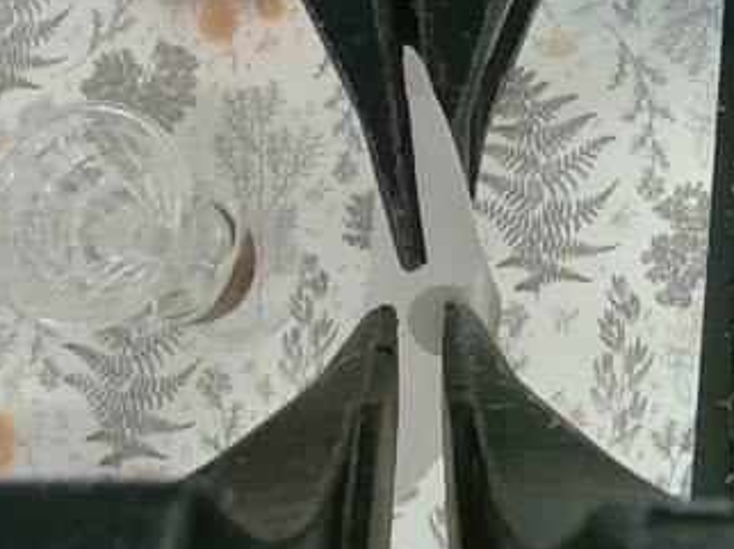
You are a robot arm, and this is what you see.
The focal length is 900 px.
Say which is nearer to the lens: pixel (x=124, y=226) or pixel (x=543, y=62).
Pixel (x=124, y=226)

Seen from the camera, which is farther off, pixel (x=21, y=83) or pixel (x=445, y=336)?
Pixel (x=21, y=83)

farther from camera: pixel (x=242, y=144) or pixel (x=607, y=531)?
Pixel (x=242, y=144)

